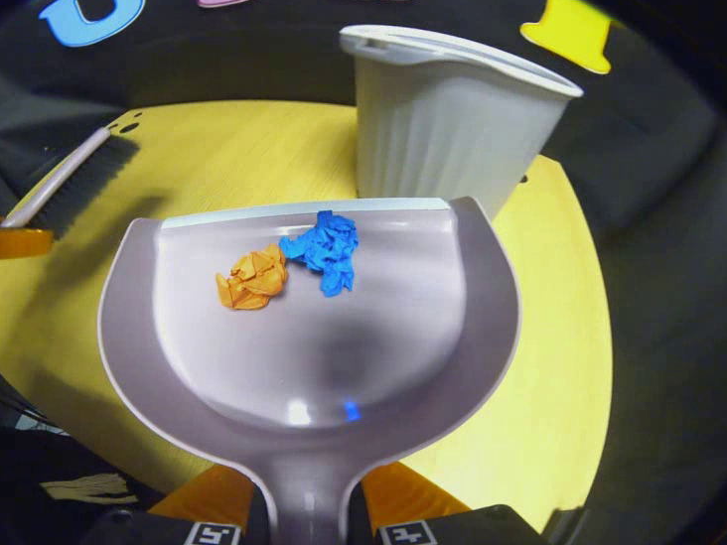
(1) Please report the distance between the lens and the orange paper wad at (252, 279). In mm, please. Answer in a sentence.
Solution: The depth of the orange paper wad at (252, 279) is 161 millimetres.
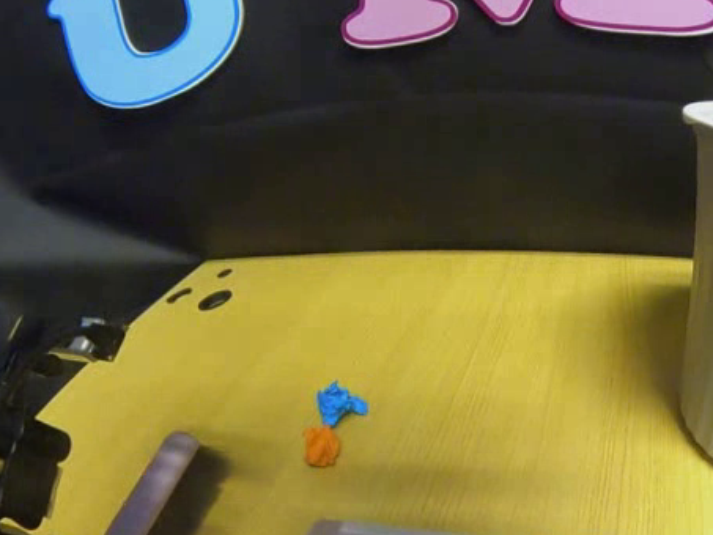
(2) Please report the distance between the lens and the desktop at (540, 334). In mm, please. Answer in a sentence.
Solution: The depth of the desktop at (540, 334) is 456 millimetres.
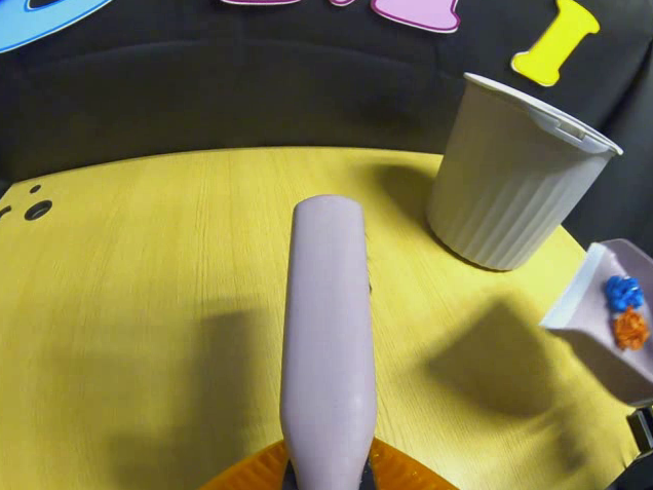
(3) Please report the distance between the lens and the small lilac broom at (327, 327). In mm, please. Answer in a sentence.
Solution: The depth of the small lilac broom at (327, 327) is 112 millimetres.
